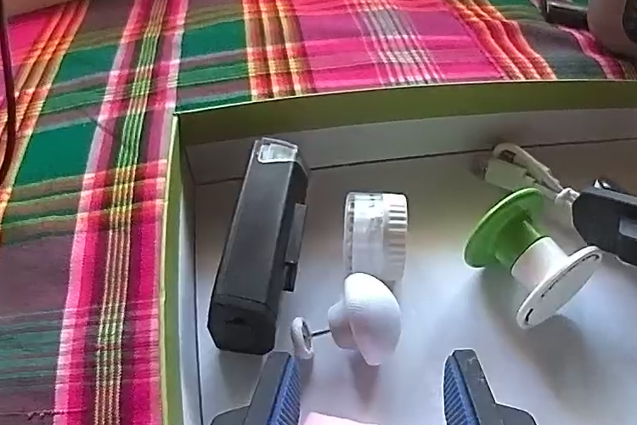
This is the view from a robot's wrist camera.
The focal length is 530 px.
1. Taking error as where the robot ended minus where it should be, in image x increasing rightward: if it should be at the ribbed white cap near <376, 235> but ended at the black bar, is the error negative or positive? Format: JSON
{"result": "negative"}
2. If the black bar and the green-and-white spool exchange spots in this image, where does the green-and-white spool sit relative to the black bar, left or right? Format: JSON
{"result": "left"}
3. Sweeping your gaze from the left side of the picture, which of the ribbed white cap near <376, 235> or the green-and-white spool would you notice earlier? Format: JSON
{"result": "the ribbed white cap"}
